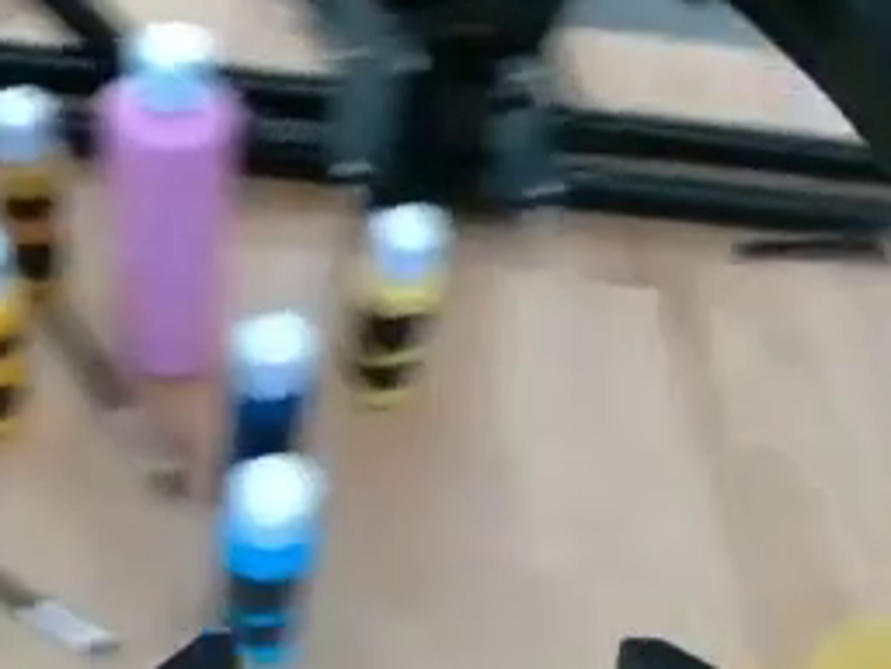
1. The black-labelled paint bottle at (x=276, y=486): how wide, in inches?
1.3 inches
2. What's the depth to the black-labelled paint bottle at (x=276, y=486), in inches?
15.1 inches
